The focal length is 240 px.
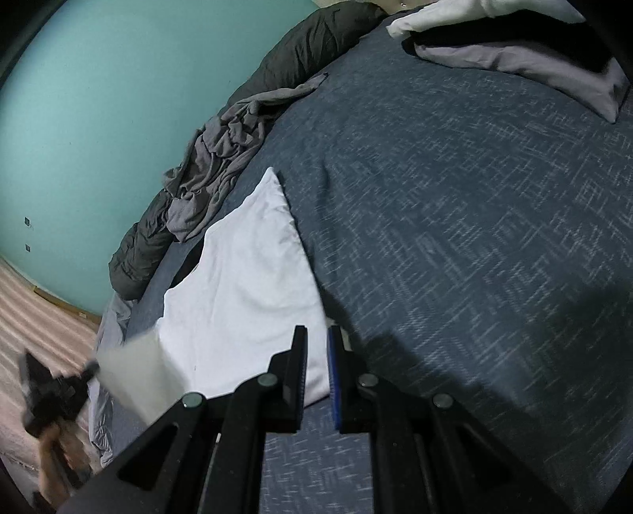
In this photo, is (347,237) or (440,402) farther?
(347,237)

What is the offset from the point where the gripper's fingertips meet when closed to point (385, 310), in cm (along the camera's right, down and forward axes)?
(4.3, -1.1, 1.9)

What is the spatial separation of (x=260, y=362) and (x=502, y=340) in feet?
0.629

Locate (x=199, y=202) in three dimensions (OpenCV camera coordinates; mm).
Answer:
(-321, -188, 594)

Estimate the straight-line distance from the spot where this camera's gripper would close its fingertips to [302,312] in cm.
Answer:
7.2

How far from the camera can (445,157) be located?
161 millimetres

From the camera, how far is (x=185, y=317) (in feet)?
1.326

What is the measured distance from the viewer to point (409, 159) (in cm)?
19.5

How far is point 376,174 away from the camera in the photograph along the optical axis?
0.726ft

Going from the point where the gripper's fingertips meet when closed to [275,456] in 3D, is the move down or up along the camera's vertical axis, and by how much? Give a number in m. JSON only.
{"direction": "down", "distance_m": 0.109}

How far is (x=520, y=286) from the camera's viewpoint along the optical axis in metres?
0.087

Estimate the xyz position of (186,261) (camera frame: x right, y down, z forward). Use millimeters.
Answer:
(-278, -19, 471)

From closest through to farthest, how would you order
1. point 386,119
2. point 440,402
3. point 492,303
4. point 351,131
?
point 440,402
point 492,303
point 386,119
point 351,131

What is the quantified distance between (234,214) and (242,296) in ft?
0.605

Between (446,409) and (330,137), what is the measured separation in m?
0.369

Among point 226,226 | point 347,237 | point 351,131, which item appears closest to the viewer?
point 347,237

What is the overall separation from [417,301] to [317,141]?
0.323 meters

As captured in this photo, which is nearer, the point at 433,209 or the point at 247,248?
the point at 433,209

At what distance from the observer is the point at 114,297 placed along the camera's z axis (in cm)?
115.9

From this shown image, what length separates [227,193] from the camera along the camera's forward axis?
59.9cm

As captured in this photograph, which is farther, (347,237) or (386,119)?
(386,119)

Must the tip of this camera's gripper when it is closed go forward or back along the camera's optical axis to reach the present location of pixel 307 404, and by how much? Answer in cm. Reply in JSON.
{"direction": "forward", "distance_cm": 2.2}

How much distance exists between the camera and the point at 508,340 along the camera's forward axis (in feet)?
0.272

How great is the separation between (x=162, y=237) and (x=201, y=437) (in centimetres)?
103.7

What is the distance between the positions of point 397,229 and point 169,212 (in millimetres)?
799

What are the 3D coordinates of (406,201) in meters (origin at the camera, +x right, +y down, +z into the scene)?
(0.073, -0.055, 0.178)

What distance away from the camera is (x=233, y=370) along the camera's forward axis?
0.233 meters
